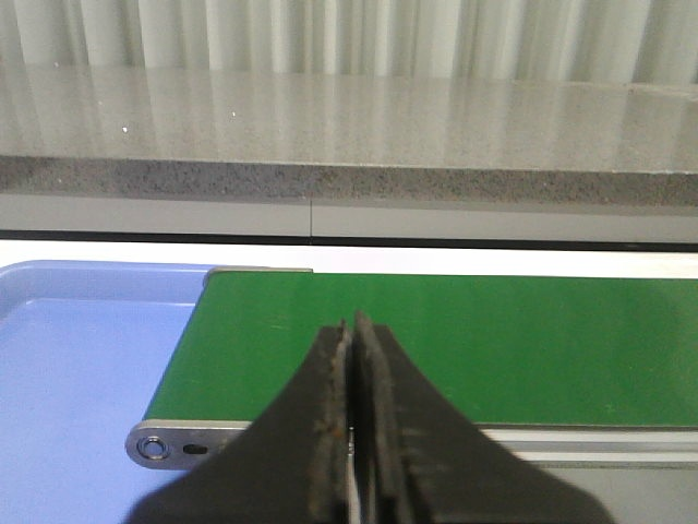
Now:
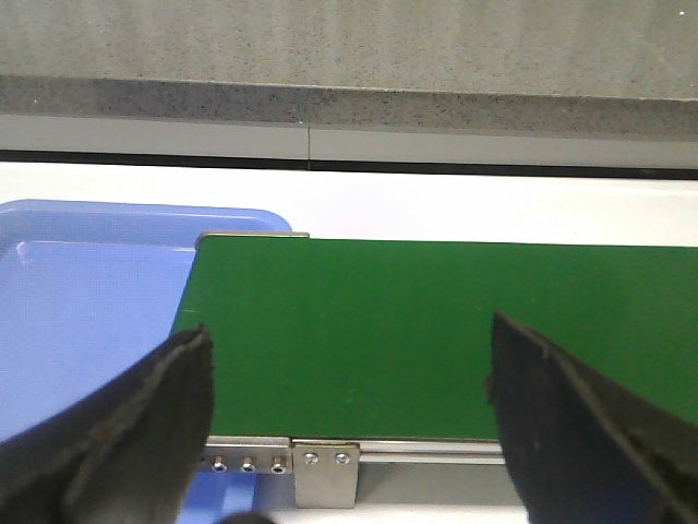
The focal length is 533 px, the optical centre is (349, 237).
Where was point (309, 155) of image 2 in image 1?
[311, 232]
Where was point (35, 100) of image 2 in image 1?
[59, 180]
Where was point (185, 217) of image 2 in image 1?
[193, 273]
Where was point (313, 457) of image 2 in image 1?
hidden
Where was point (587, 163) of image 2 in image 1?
[573, 237]
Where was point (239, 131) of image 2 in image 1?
[246, 209]
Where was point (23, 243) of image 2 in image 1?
[31, 302]
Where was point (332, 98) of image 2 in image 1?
[332, 174]
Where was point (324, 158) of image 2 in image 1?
[325, 235]
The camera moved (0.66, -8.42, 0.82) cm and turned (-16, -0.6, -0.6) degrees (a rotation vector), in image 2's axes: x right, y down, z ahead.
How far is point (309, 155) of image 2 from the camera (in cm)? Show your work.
Same point in image 1: (311, 232)
Lens distortion: small
Corrected for the turn = (311, 232) rotated by (16, 0.6, 0.6) degrees = (316, 78)
Disparity in y = 78 − 155 = -77 px
Pixels from centre = 78 − 237 = -159 px
Depth = (focal length × move down − pixels from centre × move ahead) ÷ disparity = (533 × (-8.42) − (-159) × 0.82) ÷ (-77) = (-4487.86 − (-130.38)) ÷ (-77) = -4357.48 ÷ (-77) = 56.6 cm
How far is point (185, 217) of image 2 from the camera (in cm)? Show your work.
Same point in image 1: (193, 273)
Lens distortion: small
Corrected for the turn = (193, 273) rotated by (16, 0.6, 0.6) degrees = (196, 121)
Disparity in y = 121 − 217 = -96 px
Pixels from centre = 121 − 237 = -116 px
Depth = (focal length × move down − pixels from centre × move ahead) ÷ disparity = (533 × (-8.42) − (-116) × 0.82) ÷ (-96) = (-4487.86 − (-95.12)) ÷ (-96) = -4392.74 ÷ (-96) = 45.8 cm
